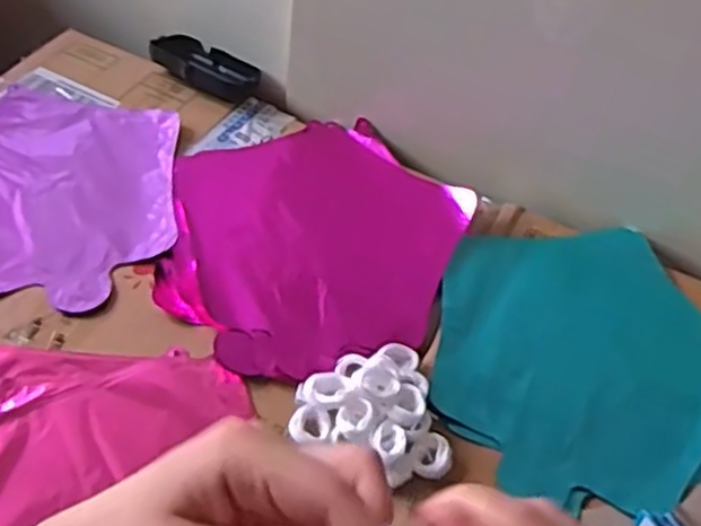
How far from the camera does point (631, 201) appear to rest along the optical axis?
68.6cm

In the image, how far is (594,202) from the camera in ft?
2.281

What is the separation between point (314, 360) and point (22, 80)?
0.421 meters

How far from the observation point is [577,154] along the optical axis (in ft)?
2.276

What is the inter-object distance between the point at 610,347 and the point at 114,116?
46.6 cm

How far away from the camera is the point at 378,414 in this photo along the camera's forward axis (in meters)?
0.519

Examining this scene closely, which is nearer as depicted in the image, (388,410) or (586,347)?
(388,410)

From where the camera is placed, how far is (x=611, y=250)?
66.5cm

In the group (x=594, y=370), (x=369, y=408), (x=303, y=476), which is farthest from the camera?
(x=594, y=370)

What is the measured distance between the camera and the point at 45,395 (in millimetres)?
519

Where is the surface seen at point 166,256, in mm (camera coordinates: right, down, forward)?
(-143, -5, 603)

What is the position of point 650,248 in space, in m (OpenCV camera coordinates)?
(0.242, -0.012, 0.667)

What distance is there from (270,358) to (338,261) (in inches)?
4.32

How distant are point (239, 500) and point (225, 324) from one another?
1.090 ft

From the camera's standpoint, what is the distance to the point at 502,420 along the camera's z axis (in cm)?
54.8

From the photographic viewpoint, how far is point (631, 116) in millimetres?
676

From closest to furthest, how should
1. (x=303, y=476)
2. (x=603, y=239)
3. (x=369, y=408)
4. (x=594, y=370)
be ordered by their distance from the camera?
(x=303, y=476) → (x=369, y=408) → (x=594, y=370) → (x=603, y=239)

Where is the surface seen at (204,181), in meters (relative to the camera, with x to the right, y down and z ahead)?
(-0.126, -0.071, 0.671)

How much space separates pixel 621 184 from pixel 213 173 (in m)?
0.346

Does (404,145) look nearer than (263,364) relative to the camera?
No

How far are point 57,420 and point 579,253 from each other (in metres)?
0.420

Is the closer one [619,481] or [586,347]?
[619,481]

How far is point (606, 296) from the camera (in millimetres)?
631
